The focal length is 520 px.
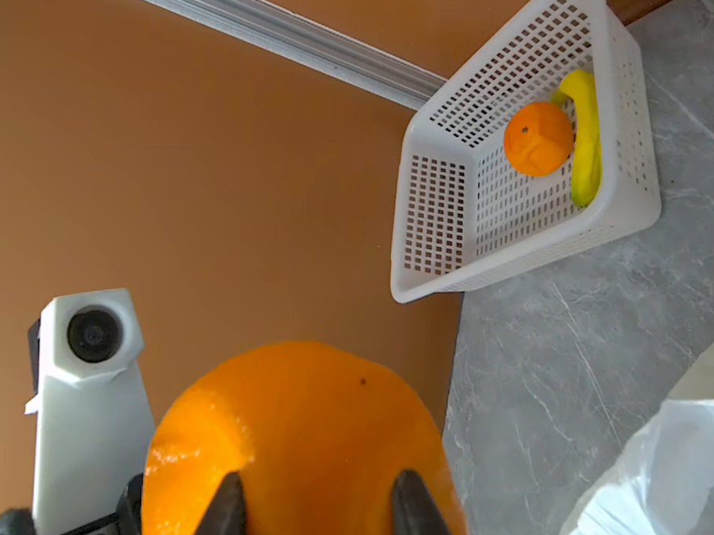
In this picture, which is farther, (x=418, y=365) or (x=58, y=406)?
(x=418, y=365)

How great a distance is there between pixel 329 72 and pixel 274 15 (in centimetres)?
10.7

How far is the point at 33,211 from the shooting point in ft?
1.90

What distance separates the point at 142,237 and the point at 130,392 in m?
0.46

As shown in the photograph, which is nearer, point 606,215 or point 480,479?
point 606,215

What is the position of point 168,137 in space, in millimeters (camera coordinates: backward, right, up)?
(-644, -243, 158)

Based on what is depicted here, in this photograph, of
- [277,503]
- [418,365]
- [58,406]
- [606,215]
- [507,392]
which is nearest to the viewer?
[277,503]

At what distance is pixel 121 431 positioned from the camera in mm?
208

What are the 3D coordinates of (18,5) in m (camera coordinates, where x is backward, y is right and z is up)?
(-0.577, -0.412, 0.298)

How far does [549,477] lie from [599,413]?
8.2 centimetres

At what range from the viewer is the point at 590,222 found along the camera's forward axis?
1.359 ft

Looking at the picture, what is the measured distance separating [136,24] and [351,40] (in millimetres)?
291

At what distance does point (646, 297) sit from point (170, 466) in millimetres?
470

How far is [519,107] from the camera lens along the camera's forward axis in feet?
2.17

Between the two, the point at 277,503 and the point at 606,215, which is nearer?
the point at 277,503

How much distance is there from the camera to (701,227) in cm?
44.8

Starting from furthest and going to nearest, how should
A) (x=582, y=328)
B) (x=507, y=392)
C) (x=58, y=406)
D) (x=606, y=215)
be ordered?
(x=507, y=392) > (x=582, y=328) > (x=606, y=215) > (x=58, y=406)

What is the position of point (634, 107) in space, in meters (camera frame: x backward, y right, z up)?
(-0.485, 0.253, 0.140)

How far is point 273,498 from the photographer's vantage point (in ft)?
0.30

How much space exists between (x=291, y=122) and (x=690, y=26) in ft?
1.51

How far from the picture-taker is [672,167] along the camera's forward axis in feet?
1.58

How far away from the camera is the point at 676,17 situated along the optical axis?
506mm

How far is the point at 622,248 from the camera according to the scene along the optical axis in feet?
1.68
